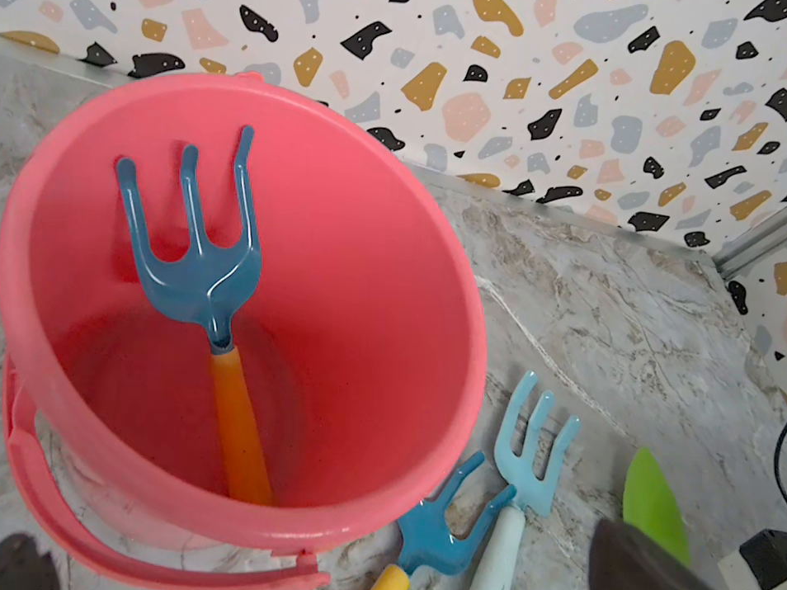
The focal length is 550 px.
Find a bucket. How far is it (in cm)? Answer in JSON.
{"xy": [362, 323], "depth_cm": 33.7}
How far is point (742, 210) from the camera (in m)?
0.723
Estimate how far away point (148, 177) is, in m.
0.288
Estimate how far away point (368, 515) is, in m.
0.190
